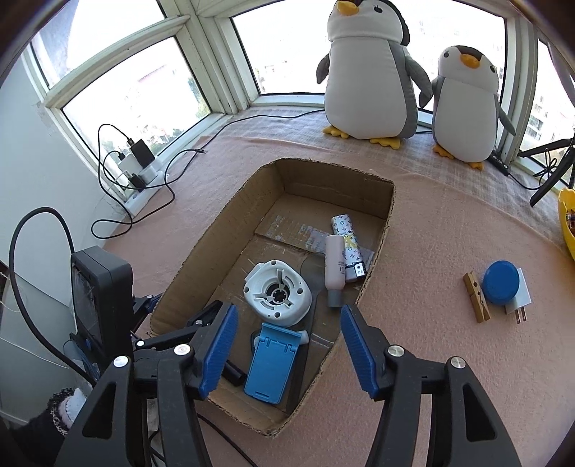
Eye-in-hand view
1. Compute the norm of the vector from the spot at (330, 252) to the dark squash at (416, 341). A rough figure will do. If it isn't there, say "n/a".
n/a
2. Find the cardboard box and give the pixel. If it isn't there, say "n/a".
(201, 251)
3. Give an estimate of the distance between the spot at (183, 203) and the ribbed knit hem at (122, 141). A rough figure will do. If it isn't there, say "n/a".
n/a
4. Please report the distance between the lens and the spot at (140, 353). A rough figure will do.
Approx. 14 cm.
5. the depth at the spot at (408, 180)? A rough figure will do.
Approx. 28 cm.
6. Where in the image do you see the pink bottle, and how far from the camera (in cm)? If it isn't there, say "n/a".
(335, 266), 21 cm
